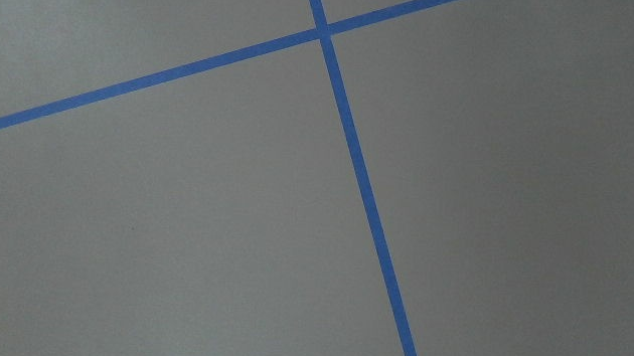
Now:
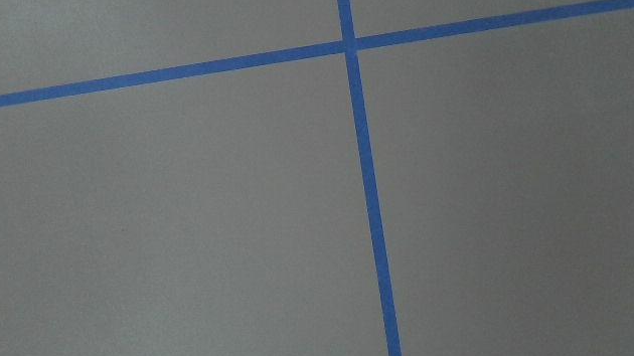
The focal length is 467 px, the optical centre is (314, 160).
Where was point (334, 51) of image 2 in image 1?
[309, 39]
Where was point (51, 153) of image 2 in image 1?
[57, 164]
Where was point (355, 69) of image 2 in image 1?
[331, 53]
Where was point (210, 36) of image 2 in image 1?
[193, 38]
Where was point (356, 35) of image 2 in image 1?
[328, 21]
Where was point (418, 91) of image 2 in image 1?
[391, 66]
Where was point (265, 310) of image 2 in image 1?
[273, 287]
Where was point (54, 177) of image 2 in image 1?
[63, 187]
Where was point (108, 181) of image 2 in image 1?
[113, 184]
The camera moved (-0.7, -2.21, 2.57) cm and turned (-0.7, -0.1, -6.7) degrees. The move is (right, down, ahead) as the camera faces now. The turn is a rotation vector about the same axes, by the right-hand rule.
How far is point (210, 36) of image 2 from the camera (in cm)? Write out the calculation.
Match in image 1: (193, 38)
Lens distortion: small
Corrected for the turn = (193, 38) rotated by (0.7, 0.1, 6.7) degrees = (209, 19)
Shift in y = 19 - 36 = -17 px
Pixels from centre = 19 - 160 = -141 px
Depth = (focal length × move down - pixels from centre × move ahead) / shift = (467 × (-2.21) - (-141) × 2.57) / (-17) = (-1032.07 - (-362.37)) / (-17) = -669.7 / (-17) = 39.4 cm
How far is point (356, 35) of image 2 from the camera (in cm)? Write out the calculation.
Match in image 1: (328, 21)
Lens distortion: small
Corrected for the turn = (328, 21) rotated by (0.7, 0.1, 6.7) degrees = (345, 17)
Shift in y = 17 - 35 = -18 px
Pixels from centre = 17 - 160 = -143 px
Depth = (focal length × move down - pixels from centre × move ahead) / shift = (467 × (-2.21) - (-143) × 2.57) / (-18) = (-1032.07 - (-367.51)) / (-18) = -664.56 / (-18) = 36.9 cm
